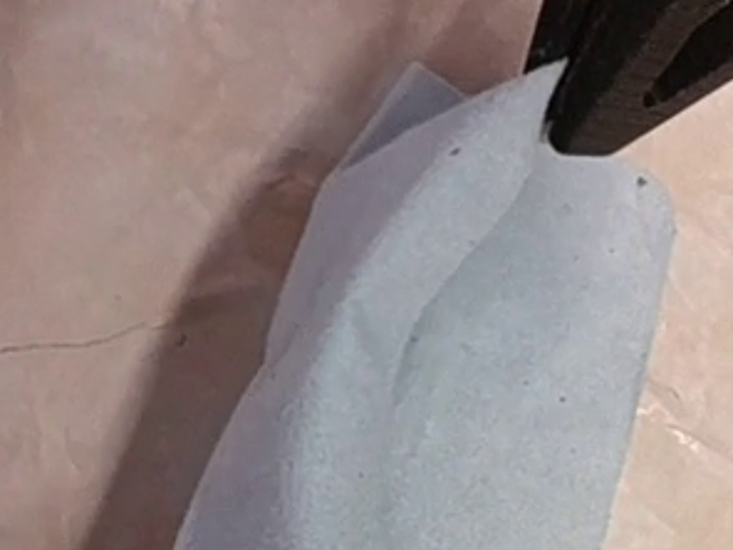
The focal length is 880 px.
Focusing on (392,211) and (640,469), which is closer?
(392,211)

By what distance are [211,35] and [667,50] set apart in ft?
0.303

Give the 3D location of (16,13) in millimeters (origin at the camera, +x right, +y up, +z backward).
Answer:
(-70, 52, -160)

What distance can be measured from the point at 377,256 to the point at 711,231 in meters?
0.100

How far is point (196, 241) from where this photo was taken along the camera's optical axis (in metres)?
0.157

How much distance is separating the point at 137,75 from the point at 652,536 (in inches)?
5.31

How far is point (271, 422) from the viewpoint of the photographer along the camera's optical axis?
110 millimetres

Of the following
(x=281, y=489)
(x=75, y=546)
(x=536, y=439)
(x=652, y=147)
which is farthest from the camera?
(x=652, y=147)

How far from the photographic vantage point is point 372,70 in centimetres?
17.3

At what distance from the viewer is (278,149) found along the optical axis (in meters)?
0.164

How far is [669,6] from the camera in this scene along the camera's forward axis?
101mm

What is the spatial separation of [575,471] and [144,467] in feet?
0.261

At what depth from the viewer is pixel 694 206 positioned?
0.594 ft

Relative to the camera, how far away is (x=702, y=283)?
0.177 meters

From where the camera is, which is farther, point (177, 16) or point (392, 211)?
point (177, 16)

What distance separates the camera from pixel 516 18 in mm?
183

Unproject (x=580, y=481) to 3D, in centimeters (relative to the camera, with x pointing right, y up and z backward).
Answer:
(4.1, -3.9, -16.1)

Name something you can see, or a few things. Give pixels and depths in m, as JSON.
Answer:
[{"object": "light-blue cloth", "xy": [424, 442], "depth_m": 0.157}]
